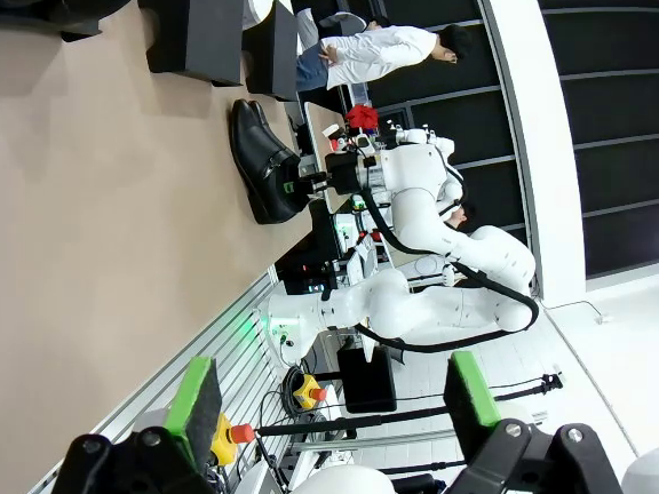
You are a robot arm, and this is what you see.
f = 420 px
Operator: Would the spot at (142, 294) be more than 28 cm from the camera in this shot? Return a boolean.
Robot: true
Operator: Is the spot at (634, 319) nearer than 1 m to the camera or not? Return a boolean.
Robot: false
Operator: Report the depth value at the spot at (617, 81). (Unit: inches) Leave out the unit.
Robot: 132.1
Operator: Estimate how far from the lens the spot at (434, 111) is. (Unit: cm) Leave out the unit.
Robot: 419.5
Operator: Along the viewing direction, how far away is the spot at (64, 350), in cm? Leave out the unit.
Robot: 33.4
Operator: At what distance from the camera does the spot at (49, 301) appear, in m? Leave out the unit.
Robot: 0.328
